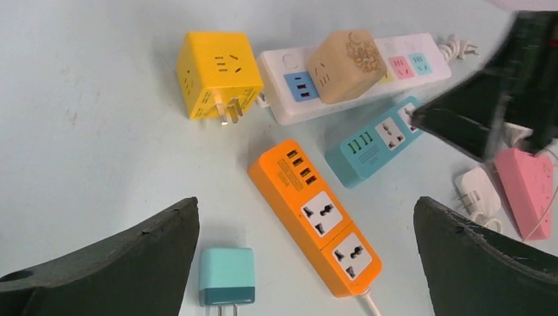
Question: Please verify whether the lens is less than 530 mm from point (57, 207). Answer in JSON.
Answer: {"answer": true}

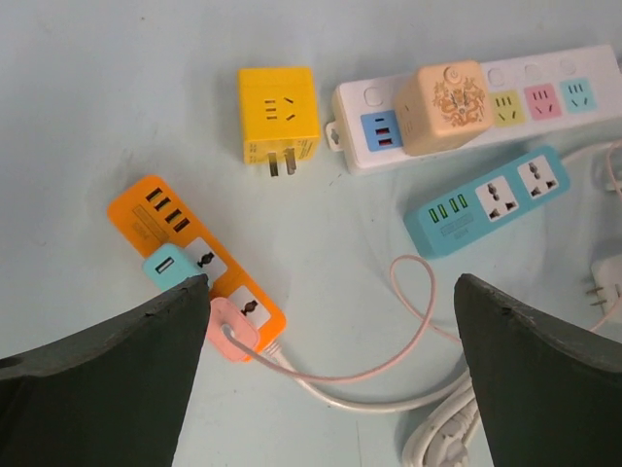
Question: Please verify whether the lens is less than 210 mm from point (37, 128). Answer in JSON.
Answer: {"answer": false}

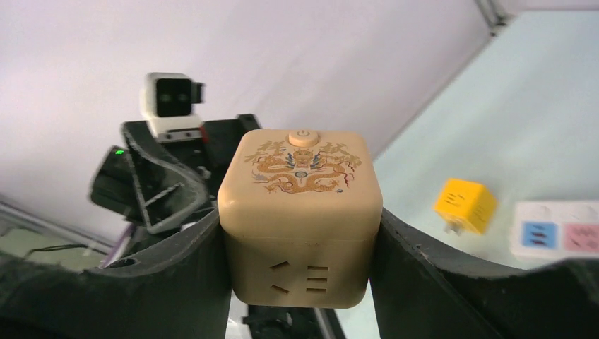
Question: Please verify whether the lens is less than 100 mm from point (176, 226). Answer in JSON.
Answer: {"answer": false}

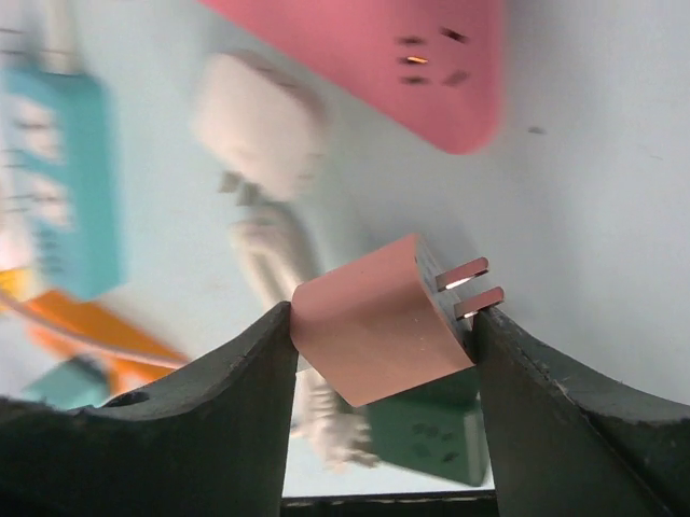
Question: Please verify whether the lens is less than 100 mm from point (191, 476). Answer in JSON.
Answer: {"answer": true}

